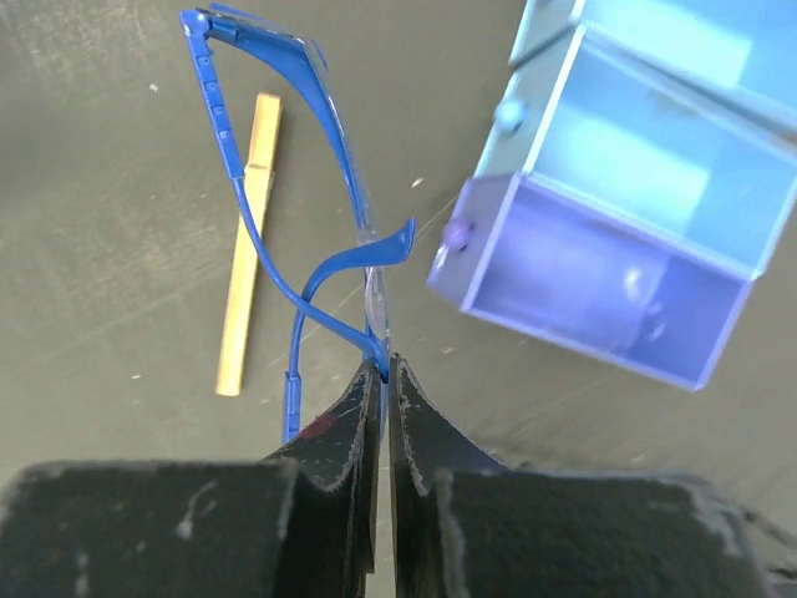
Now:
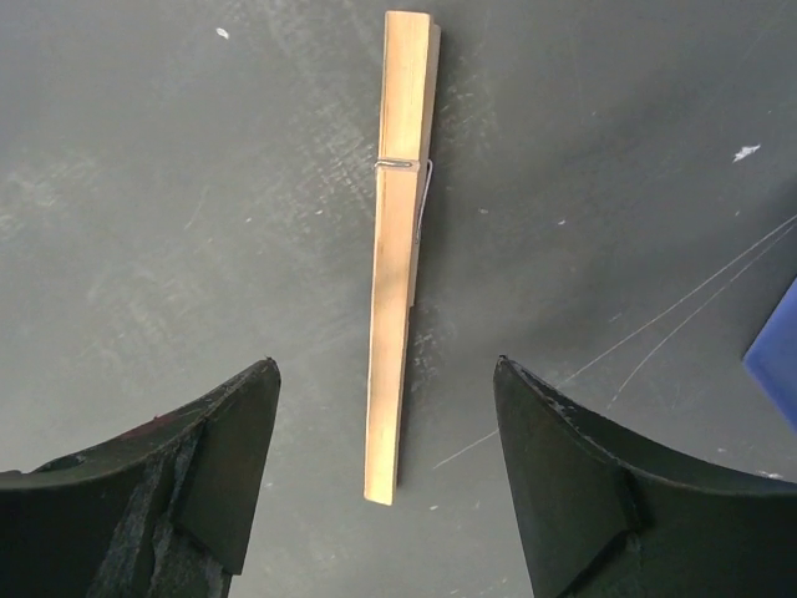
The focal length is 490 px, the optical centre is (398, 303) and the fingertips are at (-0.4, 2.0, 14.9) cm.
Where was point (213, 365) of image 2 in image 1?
[104, 300]
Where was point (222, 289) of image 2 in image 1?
[122, 243]
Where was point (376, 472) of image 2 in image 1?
[227, 370]
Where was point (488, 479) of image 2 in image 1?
[306, 370]
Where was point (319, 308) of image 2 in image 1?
[195, 257]
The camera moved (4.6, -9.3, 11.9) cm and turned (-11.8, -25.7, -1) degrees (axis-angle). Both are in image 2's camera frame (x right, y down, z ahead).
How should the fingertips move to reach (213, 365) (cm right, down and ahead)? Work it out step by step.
In image 1: (104, 300)
Lens distortion: small
With the camera's turn undone = (104, 300) rotated by (11.8, 25.7, 1) degrees = (351, 201)
Shift in y = 201 - 365 = -164 px
Pixels from centre = 201 - 303 = -102 px
Depth = (focal length × move down - pixels from centre × move ahead) / shift = (490 × (-9.3) - (-102) × 11.9) / (-164) = (-4557 - (-1213.8)) / (-164) = -3343.2 / (-164) = 20.4 cm
Right of the camera = (x - centre x) × depth / focal length = (213 - 398) × 20.4 / 490 = -7.7 cm
Down from the camera = (y - centre y) × depth / focal length = (365 - 303) × 20.4 / 490 = 2.6 cm
From the fingertips = (right, down, depth) - fingertips = (-7.7, 2.6, 20.4) - (-0.4, 2.0, 14.9) = (-7.3, 0.6, 5.5) cm
Between the fingers? no
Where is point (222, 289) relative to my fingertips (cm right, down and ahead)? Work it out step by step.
In image 1: (122, 243)
Lens distortion: small
With the camera's turn undone = (122, 243) rotated by (11.8, 25.7, 1) degrees = (363, 147)
Shift in y = 147 - 289 = -142 px
Pixels from centre = 147 - 303 = -156 px
Depth = (focal length × move down - pixels from centre × move ahead) / shift = (490 × (-9.3) - (-156) × 11.9) / (-142) = (-4557 - (-1856.4)) / (-142) = -2700.6 / (-142) = 19.0 cm
Right of the camera = (x - centre x) × depth / focal length = (222 - 398) × 19.0 / 490 = -6.8 cm
Down from the camera = (y - centre y) × depth / focal length = (289 - 303) × 19.0 / 490 = -0.5 cm
From the fingertips = (right, down, depth) - fingertips = (-6.8, -0.5, 19.0) - (-0.4, 2.0, 14.9) = (-6.4, -2.5, 4.1) cm
Between the fingers? no
